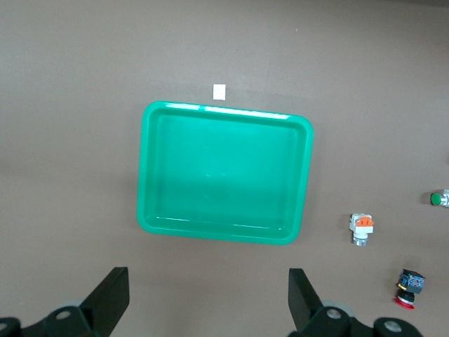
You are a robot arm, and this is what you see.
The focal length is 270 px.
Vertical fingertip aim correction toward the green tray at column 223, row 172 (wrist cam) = up
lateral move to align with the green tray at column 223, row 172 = 0.3 cm to the right
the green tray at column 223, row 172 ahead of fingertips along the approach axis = 40.8 cm
